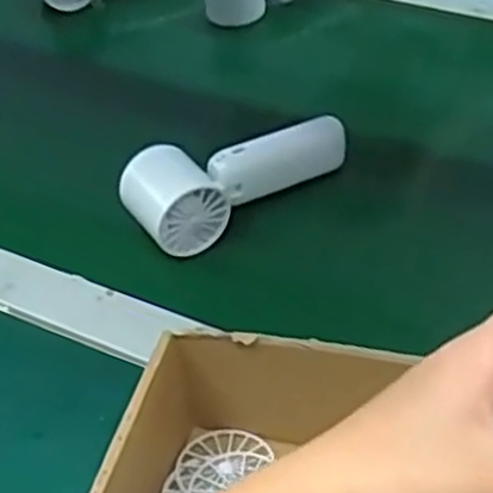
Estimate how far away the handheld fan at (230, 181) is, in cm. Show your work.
Edge pixels: (148, 235), (336, 117)
Real span ~ 15.2 cm
Span in the image = sqrt((336 - 148)**2 + (235 - 117)**2) = 222 px
Focal length ~ 850 px
Distance = focal length * real span / span in the image = 850 * 15.2 / 222 = 58.2 cm
